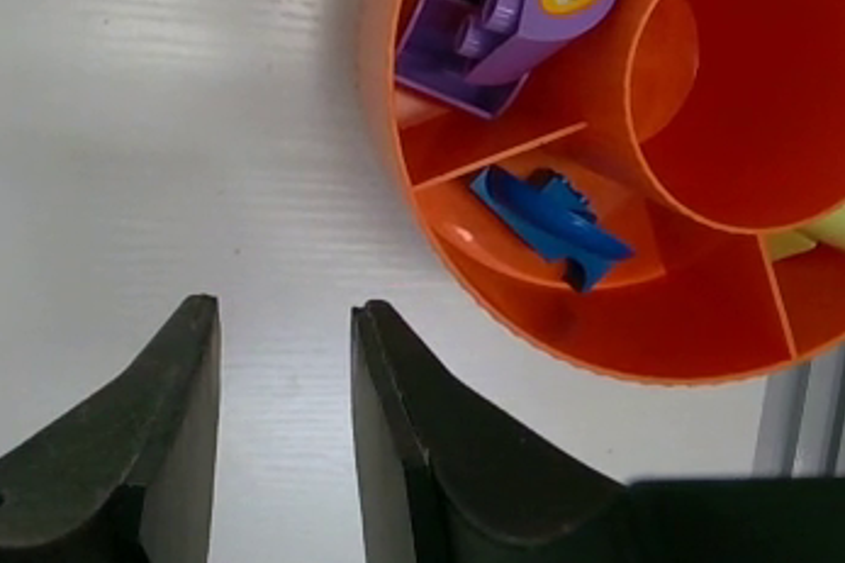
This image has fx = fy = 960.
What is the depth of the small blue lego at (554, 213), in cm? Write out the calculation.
Physical span ~ 2.1 cm
Opposite edges: (525, 243), (575, 193)
Span in pixels = sqrt((575 - 525)**2 + (243 - 193)**2) = 71 px
Distance = focal length * physical span / span in pixels = 960 * 2.1 / 71 = 28.4 cm
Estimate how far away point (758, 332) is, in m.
0.238
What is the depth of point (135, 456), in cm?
8.4
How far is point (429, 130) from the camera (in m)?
0.257
